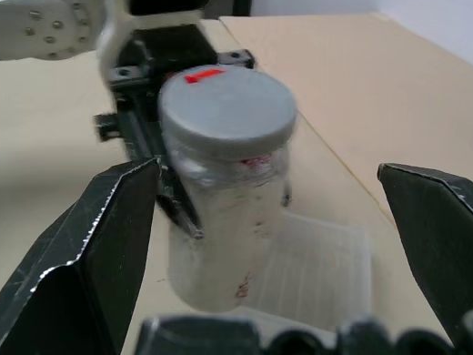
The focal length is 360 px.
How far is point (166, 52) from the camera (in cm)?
17.3
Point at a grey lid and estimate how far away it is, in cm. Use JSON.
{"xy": [235, 114], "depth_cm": 12.0}
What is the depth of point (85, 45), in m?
0.233
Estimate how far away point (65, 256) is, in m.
0.058
